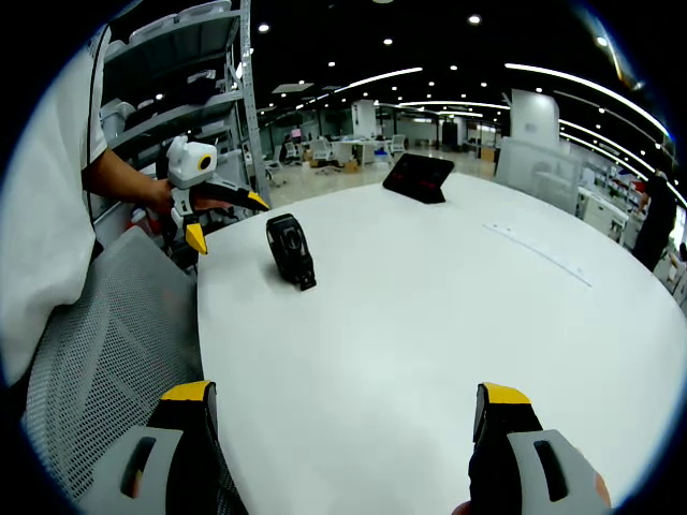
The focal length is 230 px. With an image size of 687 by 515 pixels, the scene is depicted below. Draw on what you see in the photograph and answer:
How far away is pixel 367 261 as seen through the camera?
0.35m

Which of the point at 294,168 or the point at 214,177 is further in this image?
the point at 294,168

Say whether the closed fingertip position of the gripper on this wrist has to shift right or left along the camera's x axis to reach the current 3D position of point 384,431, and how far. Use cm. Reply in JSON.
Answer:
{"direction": "right", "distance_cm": 2.7}

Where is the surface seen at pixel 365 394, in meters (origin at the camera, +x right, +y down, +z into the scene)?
(0.017, 0.108, 0.182)

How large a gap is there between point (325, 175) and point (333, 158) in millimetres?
563

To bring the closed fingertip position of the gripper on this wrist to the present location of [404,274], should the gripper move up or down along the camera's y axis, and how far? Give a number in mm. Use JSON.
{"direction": "up", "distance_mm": 60}

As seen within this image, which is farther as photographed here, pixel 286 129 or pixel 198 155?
pixel 286 129

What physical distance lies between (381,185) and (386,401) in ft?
2.28

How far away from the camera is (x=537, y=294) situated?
0.26 meters

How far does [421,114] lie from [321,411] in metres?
6.58

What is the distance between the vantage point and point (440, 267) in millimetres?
328

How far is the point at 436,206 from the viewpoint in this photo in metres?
0.55

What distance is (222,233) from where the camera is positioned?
0.51 m

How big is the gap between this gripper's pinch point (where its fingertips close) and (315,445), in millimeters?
85

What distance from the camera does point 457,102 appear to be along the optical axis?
4102mm

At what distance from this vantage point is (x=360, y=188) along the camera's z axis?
27.49 inches

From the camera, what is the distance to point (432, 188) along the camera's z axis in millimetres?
553

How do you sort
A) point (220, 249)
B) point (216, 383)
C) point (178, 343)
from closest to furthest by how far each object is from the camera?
point (216, 383) < point (178, 343) < point (220, 249)

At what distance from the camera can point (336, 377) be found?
0.649 ft

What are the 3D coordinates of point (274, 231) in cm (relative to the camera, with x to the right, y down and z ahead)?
(-10.0, -5.7, 29.8)

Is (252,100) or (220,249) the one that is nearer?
(220,249)

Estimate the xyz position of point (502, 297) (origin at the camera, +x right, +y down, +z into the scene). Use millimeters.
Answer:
(217, 35, 262)

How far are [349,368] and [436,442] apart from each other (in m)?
0.11

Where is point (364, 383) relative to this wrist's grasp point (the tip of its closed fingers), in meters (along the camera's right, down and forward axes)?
(0.012, 0.040, 0.066)

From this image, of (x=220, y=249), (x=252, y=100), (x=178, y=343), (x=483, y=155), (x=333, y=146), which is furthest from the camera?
(x=483, y=155)

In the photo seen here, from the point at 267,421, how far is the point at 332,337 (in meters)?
0.11

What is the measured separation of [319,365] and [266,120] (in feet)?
20.08
